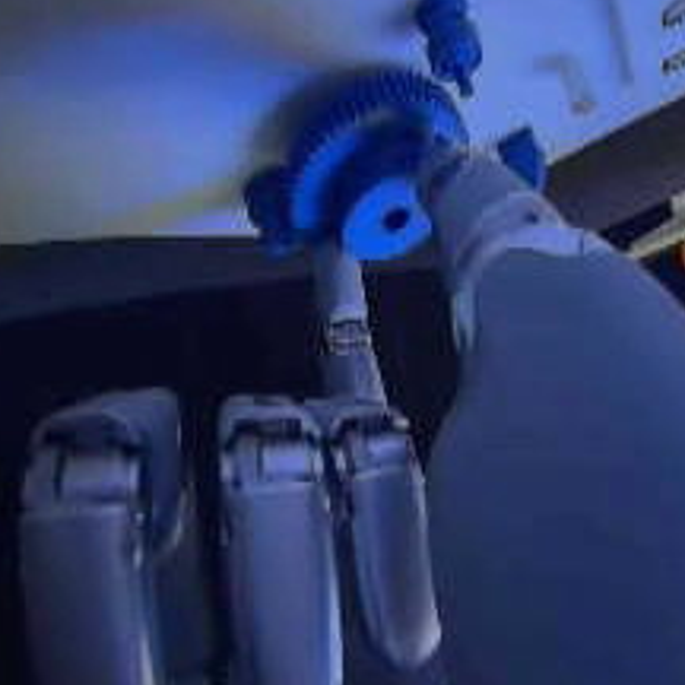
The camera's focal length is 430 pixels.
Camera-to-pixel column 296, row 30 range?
0.090 m
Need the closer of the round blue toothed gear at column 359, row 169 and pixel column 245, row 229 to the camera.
The round blue toothed gear at column 359, row 169
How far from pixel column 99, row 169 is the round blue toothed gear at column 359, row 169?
0.075 m
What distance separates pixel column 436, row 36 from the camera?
0.090 m
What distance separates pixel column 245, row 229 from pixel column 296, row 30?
0.102 m
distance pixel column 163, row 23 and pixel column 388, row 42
0.056 m
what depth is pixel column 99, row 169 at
0.112 m
